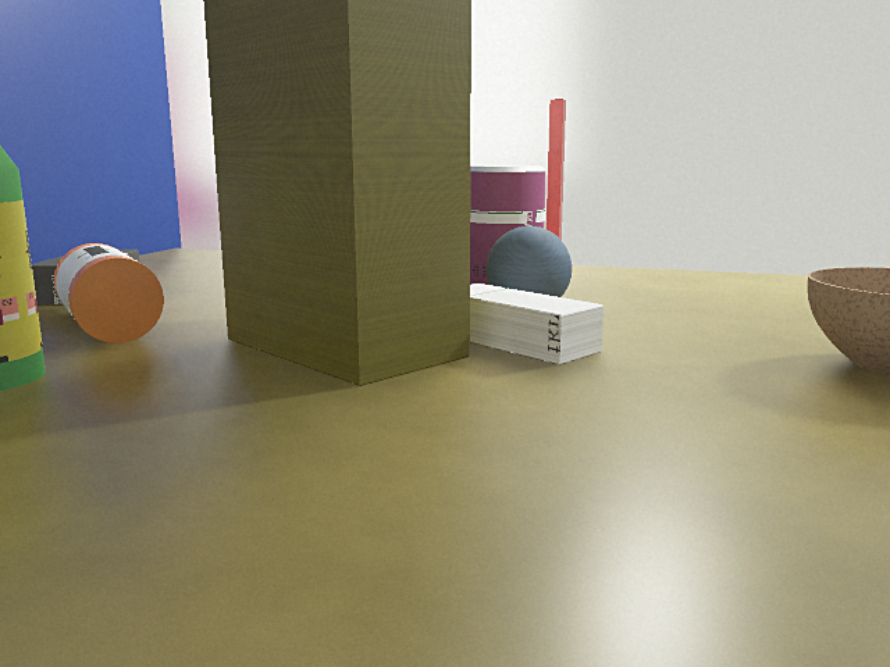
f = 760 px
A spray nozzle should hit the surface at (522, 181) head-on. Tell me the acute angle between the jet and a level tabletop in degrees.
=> 0
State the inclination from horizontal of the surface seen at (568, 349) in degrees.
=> 90
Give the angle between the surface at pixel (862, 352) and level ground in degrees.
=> 47
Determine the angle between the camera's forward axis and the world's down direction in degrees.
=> 76
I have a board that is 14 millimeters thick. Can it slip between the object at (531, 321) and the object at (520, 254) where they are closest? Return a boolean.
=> True
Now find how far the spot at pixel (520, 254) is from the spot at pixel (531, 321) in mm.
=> 113
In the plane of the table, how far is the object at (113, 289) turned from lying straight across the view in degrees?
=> 57
